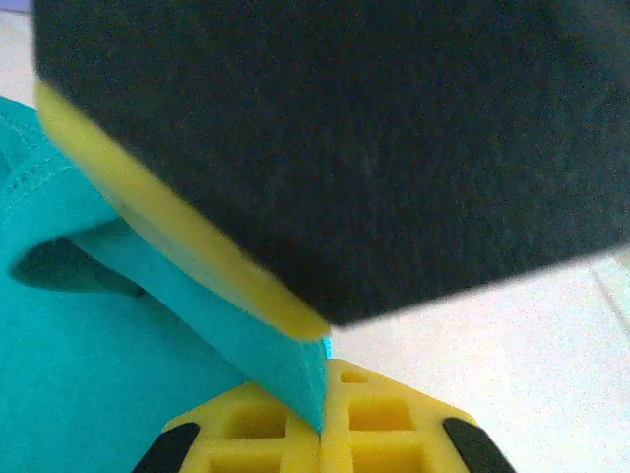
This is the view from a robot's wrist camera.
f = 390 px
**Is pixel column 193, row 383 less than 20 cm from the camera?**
Yes

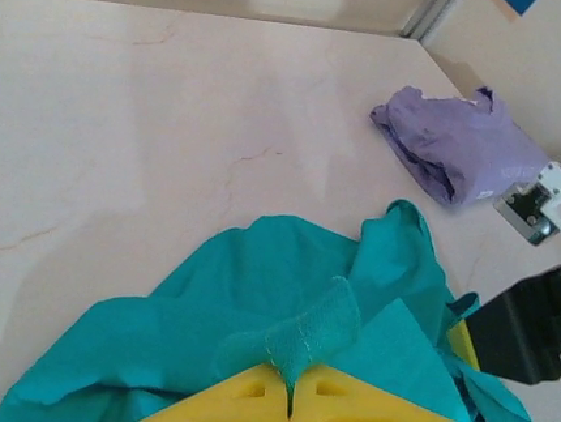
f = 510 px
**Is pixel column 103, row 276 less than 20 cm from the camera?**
No

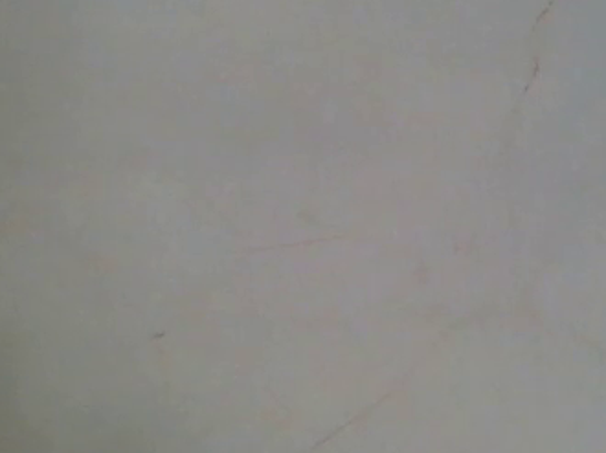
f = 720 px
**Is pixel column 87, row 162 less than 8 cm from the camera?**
No

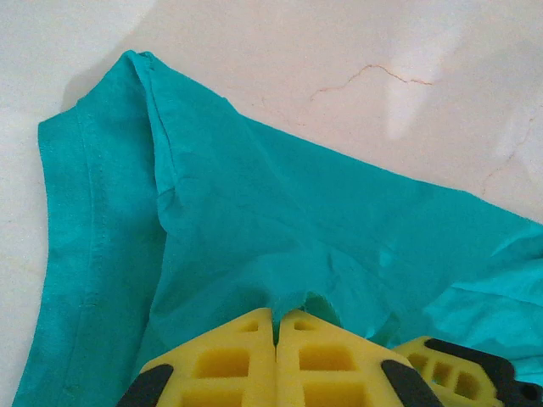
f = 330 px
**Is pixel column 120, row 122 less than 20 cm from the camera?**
Yes

